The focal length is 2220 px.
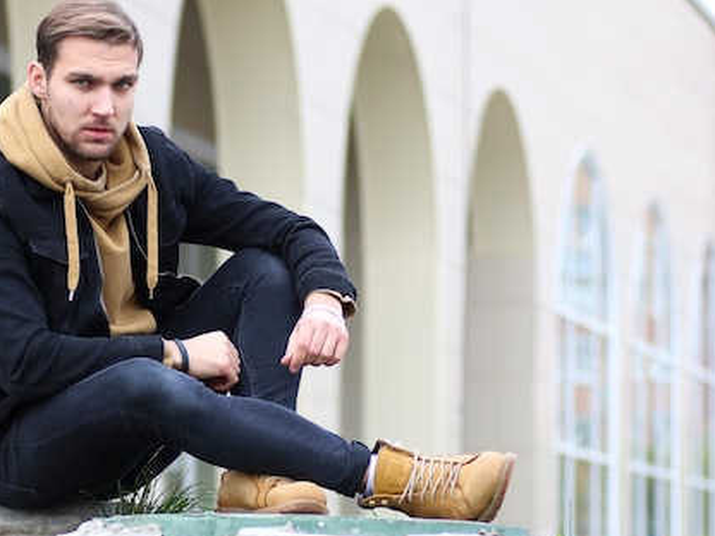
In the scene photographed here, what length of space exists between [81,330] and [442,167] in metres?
12.1

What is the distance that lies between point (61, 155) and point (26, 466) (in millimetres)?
686

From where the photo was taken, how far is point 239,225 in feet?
17.3

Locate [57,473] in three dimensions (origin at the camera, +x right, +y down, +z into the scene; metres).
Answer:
(-0.66, 0.45, 4.85)

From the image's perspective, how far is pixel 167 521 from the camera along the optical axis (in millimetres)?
4380

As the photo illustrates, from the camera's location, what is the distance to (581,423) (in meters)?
22.7

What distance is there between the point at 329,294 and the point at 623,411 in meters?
19.0

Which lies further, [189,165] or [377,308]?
[377,308]

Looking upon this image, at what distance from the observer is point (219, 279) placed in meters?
5.15

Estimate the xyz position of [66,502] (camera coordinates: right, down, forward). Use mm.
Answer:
(-670, 539, 5100)

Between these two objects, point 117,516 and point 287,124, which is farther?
point 287,124

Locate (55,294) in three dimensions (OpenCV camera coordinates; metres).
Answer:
(-0.66, 0.06, 4.85)

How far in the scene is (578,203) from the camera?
72.7 ft

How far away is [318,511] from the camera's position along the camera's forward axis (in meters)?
4.61

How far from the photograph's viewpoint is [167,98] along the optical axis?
11.8 m

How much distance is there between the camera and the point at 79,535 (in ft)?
14.7

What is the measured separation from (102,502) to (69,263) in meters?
0.61

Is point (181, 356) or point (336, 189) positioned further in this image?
point (336, 189)

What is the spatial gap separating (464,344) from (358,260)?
1910mm

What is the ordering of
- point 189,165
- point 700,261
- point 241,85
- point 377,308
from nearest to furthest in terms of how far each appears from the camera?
point 189,165
point 241,85
point 377,308
point 700,261

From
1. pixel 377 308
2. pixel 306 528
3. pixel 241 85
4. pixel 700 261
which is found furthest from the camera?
pixel 700 261

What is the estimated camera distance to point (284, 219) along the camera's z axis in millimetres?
5227

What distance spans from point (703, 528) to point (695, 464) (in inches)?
61.1
